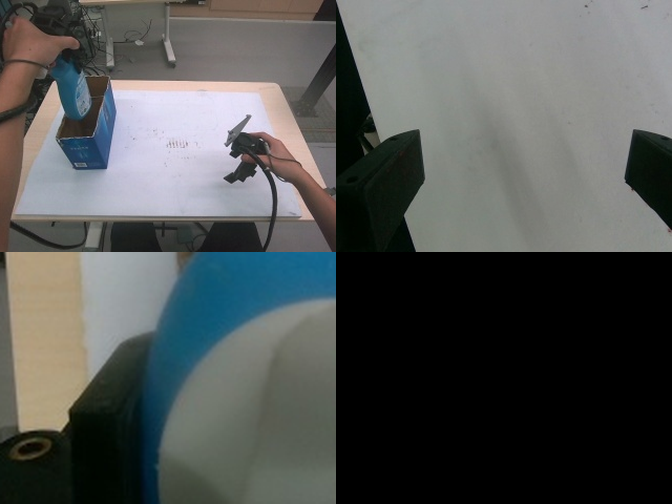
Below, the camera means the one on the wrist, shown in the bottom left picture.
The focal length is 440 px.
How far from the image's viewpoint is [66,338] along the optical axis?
0.458 metres

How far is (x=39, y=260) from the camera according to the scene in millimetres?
456

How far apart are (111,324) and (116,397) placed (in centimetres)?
36.5

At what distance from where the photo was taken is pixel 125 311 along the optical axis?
0.432 meters

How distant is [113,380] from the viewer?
0.087 meters

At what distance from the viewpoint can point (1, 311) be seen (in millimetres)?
1194

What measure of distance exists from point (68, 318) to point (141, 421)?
0.389m

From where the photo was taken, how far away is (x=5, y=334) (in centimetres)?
119.9

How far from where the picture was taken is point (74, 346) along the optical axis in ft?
1.499

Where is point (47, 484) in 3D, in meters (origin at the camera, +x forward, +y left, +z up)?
(0.068, 0.017, -0.015)

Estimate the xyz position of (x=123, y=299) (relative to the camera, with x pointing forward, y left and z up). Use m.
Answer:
(0.431, 0.042, 0.075)

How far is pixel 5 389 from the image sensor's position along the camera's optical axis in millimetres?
1217

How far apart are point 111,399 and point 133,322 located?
0.356 metres

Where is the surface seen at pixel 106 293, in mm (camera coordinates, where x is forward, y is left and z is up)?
(435, 57, 82)

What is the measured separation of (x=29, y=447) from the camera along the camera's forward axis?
0.255ft
